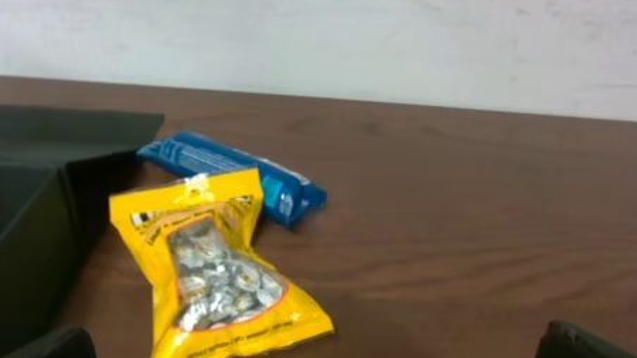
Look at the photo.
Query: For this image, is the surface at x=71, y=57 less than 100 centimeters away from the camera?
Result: Yes
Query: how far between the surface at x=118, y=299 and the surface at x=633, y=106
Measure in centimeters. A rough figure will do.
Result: 67 centimeters
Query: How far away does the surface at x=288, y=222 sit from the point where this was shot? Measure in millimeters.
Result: 363 millimeters
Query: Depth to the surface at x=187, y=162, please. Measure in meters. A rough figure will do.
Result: 0.40 meters
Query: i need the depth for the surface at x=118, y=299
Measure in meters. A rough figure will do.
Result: 0.30 meters
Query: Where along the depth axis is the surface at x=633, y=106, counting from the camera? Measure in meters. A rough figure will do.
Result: 0.63 meters
